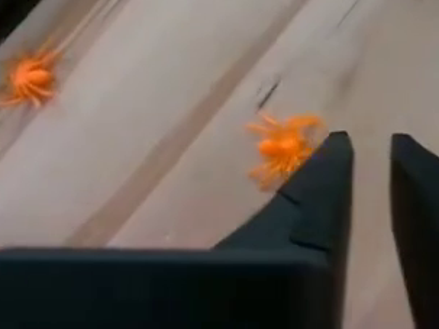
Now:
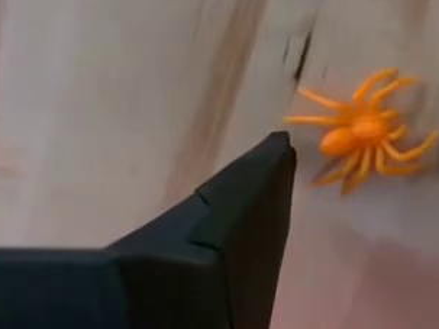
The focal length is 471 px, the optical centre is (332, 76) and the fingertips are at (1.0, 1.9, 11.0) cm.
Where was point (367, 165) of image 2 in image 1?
[280, 167]
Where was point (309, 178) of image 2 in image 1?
[248, 168]
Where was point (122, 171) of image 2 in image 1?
[135, 127]
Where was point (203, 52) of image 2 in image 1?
[214, 74]
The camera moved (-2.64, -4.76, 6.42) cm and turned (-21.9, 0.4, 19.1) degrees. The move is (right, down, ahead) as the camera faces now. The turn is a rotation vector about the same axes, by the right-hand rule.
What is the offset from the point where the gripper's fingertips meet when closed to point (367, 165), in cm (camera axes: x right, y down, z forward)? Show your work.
Same point in image 1: (280, 167)
Lens distortion: small
Corrected for the turn = (280, 167) rotated by (21.9, -0.4, -19.1) degrees = (280, 1)
Parallax in y = 1 − 165 = -164 px
Pixels from centre = 1 − 76 = -75 px
Depth = (focal length × move down − pixels from centre × move ahead) ÷ parallax = (471 × (-4.76) − (-75) × 6.42) ÷ (-164) = (-2241.96 − (-481.5)) ÷ (-164) = -1760.46 ÷ (-164) = 10.7 cm
Right of the camera = (x − centre x) × depth ÷ focal length = (367 − 332) × 10.7 ÷ 471 = 0.8 cm
Down from the camera = (y − centre y) × depth ÷ focal length = (165 − 76) × 10.7 ÷ 471 = 2.0 cm
Offset = (right, down, depth) − fingertips = (0.8, 2.0, 10.7) − (1.0, 1.9, 11.0) = (-0.2, 0.1, -0.3) cm
Would closing now pinch that exact spot? yes
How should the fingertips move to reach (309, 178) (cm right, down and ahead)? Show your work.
Same point in image 1: (248, 168)
Lens distortion: small
Corrected for the turn = (248, 168) rotated by (21.9, -0.4, -19.1) degrees = (250, 12)
Parallax in y = 12 − 178 = -166 px
Pixels from centre = 12 − 76 = -64 px
Depth = (focal length × move down − pixels from centre × move ahead) ÷ parallax = (471 × (-4.76) − (-64) × 6.42) ÷ (-166) = (-2241.96 − (-410.88)) ÷ (-166) = -1831.08 ÷ (-166) = 11.0 cm
Right of the camera = (x − centre x) × depth ÷ focal length = (309 − 332) × 11.0 ÷ 471 = -0.5 cm
Down from the camera = (y − centre y) × depth ÷ focal length = (178 − 76) × 11.0 ÷ 471 = 2.4 cm
Offset = (right, down, depth) − fingertips = (-0.5, 2.4, 11.0) − (1.0, 1.9, 11.0) = (-1.5, 0.5, 0.0) cm
Would closing now pinch that exact spot? yes
